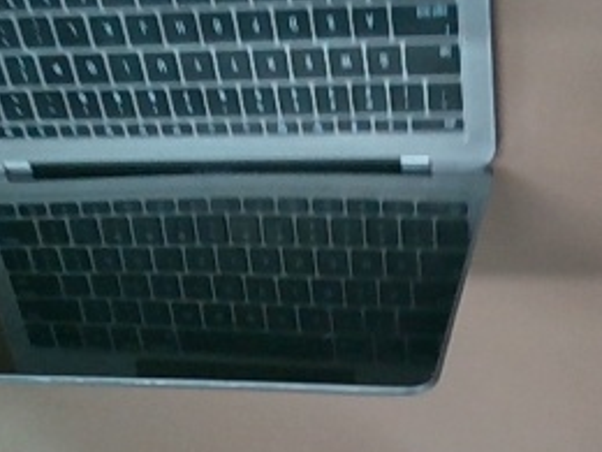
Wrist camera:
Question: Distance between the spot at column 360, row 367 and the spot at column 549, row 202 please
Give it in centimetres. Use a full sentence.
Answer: The spot at column 549, row 202 lies at a distance from the spot at column 360, row 367 of about 20.6 centimetres.

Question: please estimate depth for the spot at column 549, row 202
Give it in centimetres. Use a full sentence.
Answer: The estimated depth of the spot at column 549, row 202 from the camera is 46.2 centimetres.

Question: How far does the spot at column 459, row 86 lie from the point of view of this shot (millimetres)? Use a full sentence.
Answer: Seen from the camera, the spot at column 459, row 86 lies at a depth of 444 millimetres.

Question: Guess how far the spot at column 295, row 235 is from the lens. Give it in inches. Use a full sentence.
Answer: Along the camera's viewing axis, the spot at column 295, row 235 is 16.3 inches out.

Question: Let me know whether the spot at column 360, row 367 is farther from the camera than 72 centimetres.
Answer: No.

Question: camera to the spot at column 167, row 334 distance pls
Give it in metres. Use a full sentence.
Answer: Seen from the camera, the spot at column 167, row 334 lies at a depth of 0.343 metres.

